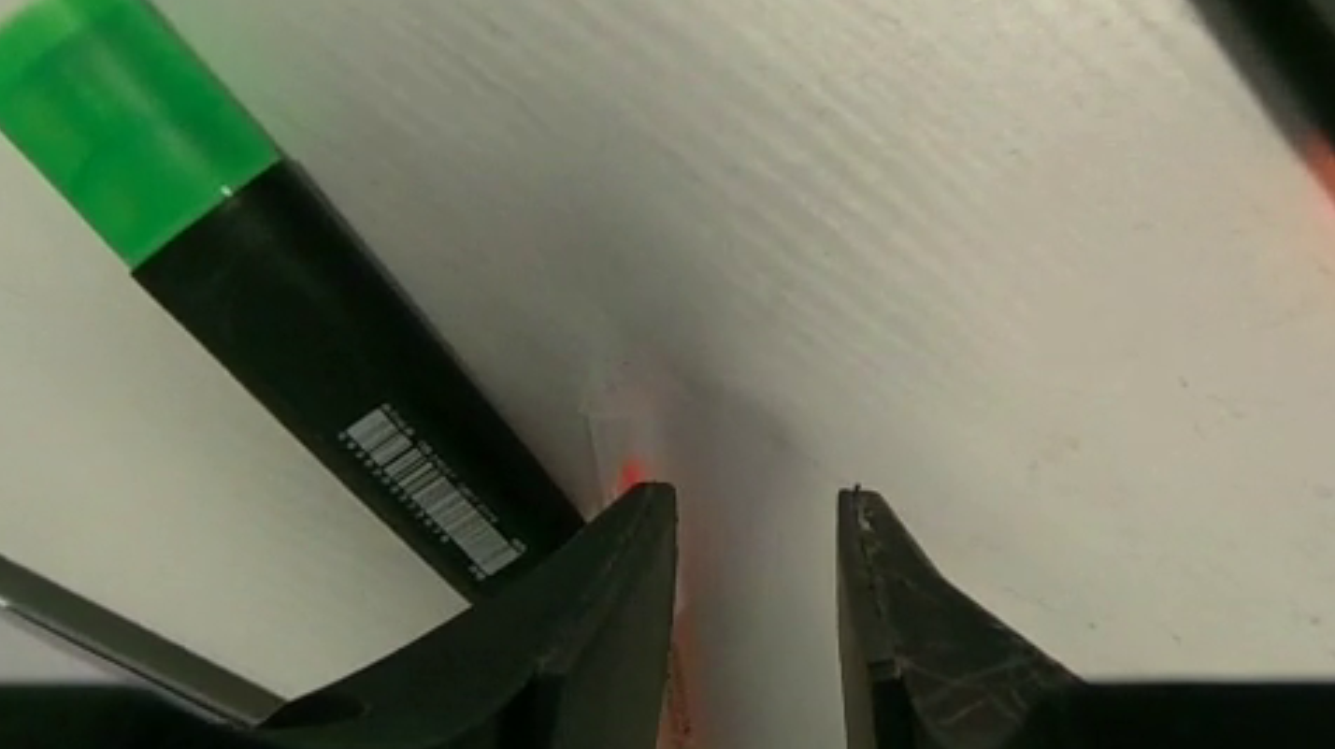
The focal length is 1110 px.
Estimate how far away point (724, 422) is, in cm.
17.7
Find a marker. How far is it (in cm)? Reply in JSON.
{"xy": [88, 79], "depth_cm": 14.1}
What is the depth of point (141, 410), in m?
0.174
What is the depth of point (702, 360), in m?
0.173
